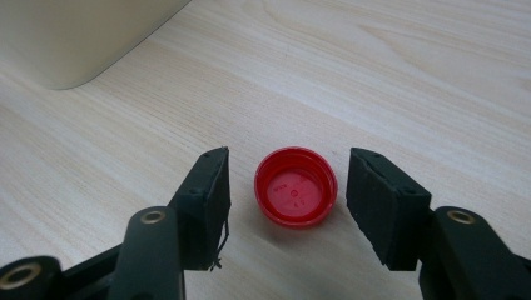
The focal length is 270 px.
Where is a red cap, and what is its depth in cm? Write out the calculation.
Location: (296, 183)
Opposite edges: (254, 187), (336, 187)
Size in pixels = 336 - 254 = 82 px
Actual size ≈ 3.2 cm
Depth = focal length × actual size / size in pixels = 270 × 3.2 / 82 = 10.5 cm
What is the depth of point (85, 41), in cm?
14.6
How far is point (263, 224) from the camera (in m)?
0.113
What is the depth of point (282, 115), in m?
0.139
